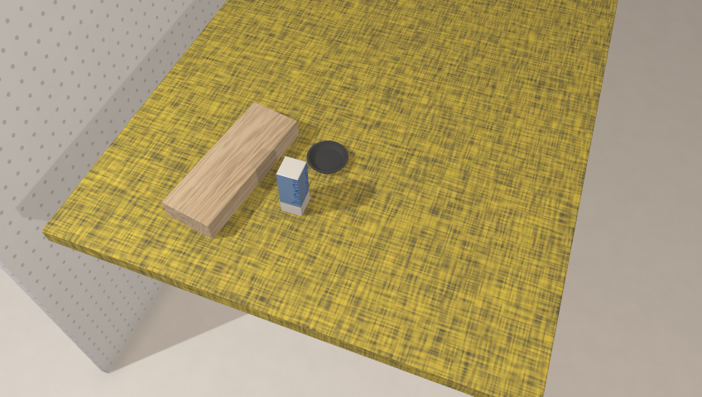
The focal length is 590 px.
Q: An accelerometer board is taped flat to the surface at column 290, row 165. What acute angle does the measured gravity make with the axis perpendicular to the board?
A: roughly 0°
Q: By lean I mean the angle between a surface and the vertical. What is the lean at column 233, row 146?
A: roughly 90°
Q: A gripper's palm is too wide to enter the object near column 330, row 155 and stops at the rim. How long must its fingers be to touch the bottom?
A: roughly 0.009 meters
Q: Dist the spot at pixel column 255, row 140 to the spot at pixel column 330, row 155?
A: roughly 0.121 meters
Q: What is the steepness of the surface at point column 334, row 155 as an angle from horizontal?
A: roughly 0°
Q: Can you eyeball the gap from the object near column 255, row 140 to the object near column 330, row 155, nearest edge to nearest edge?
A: roughly 0.036 meters
